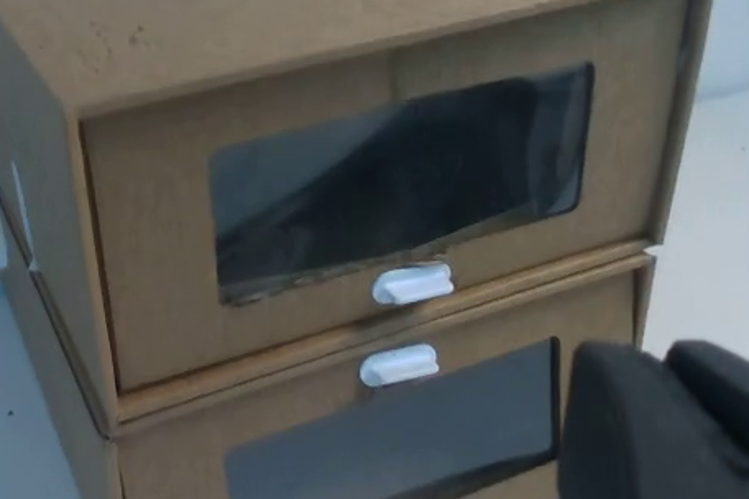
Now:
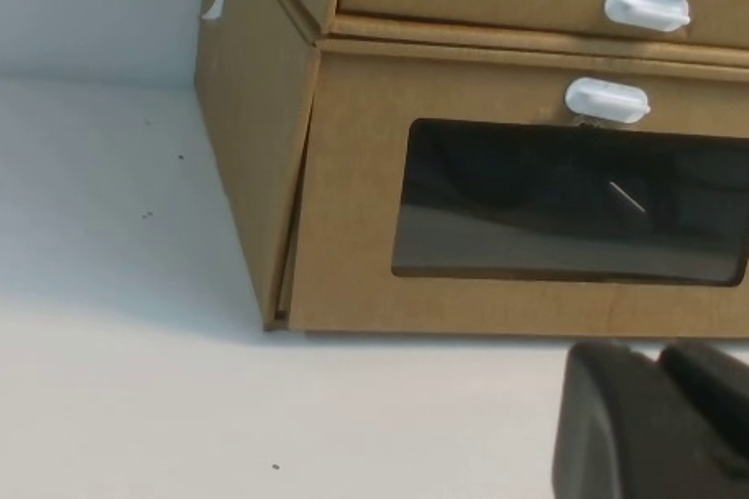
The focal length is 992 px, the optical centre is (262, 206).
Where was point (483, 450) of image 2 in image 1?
out of view
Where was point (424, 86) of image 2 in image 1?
[225, 424]
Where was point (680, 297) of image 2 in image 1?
[511, 482]
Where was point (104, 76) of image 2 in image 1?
out of view
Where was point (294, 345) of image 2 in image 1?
out of view
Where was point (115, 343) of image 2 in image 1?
out of view
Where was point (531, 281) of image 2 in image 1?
out of view
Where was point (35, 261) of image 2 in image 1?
out of view
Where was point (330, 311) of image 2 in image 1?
out of view
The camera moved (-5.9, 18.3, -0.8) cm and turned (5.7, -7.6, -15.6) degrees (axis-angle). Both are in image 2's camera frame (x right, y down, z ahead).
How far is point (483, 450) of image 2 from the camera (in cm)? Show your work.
In image 1: out of view, so can't triangulate
Depth by eye ≈ 39.7 cm
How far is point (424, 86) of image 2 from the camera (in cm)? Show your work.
In image 1: (225, 424)
Lens distortion: small
With the camera's turn undone = (225, 424) rotated by (-5.7, 7.6, 15.6) degrees = (284, 528)
Disparity in y = 528 - 86 = 442 px
Pixels from centre = 528 - 206 = 322 px
Depth = (focal length · move down - pixels from centre · move ahead) / disparity = (992 · 18.3 - 322 · (-0.8)) / 442 = (18153.6 - (-257.6)) / 442 = 18411.2 / 442 = 41.7 cm
